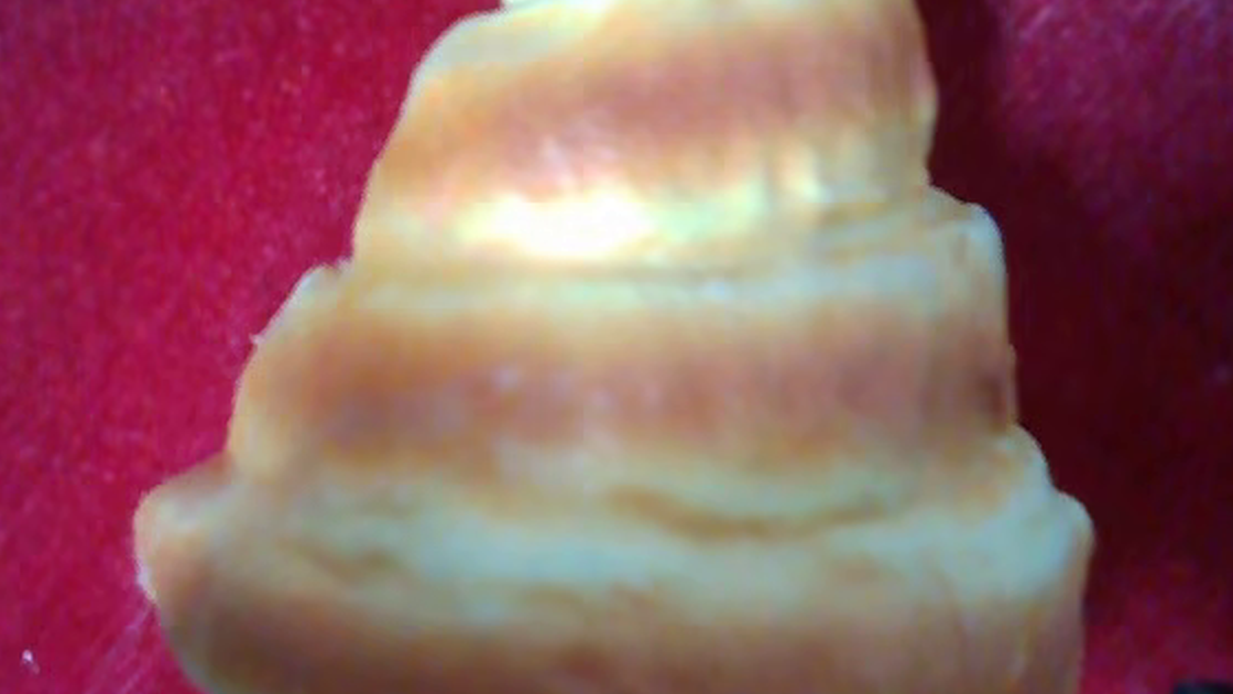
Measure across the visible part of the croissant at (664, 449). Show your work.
Physical span ≈ 7.0 cm
Endpoints: (225, 449), (1038, 449)
Span in pixels = 1038 − 225 = 813 px
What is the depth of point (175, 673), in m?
0.156
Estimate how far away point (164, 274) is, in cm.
13.9
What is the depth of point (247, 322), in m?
0.141
